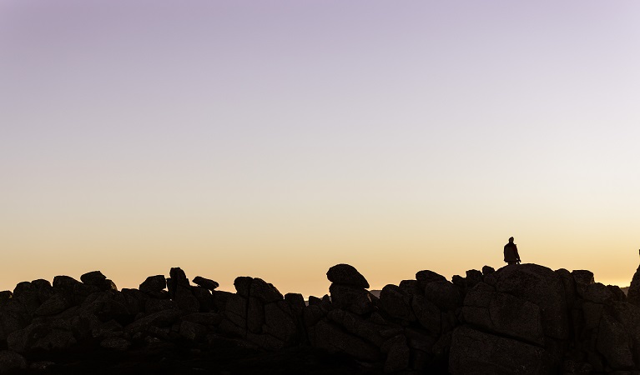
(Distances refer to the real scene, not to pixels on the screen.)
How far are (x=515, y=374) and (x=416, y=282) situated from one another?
17.8 meters

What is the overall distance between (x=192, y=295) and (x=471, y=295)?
108 feet

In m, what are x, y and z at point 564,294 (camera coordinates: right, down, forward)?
(19.58, 8.59, 57.62)

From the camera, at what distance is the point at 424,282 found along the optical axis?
6994cm

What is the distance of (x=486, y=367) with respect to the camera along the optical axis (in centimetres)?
5475

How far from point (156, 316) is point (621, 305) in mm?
43621

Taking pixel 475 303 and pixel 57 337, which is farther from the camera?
pixel 57 337

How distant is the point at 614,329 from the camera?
5569 centimetres

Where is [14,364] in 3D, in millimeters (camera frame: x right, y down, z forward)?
(-26209, 15217, 61750)

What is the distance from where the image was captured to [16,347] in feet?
231

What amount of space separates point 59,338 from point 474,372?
40.0 meters

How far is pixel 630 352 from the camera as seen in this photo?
55000mm

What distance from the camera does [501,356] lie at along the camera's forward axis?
54469 mm

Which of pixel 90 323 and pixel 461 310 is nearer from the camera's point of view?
pixel 461 310

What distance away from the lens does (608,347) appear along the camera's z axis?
182 feet

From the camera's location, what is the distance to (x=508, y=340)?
55.1 meters

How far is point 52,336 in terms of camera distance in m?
70.5

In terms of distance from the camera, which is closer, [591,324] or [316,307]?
[591,324]

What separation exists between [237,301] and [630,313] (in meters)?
36.4

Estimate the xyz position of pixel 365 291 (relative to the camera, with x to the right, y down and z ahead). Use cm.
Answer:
(441, 1017, 7044)

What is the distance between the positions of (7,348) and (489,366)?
47.5 m
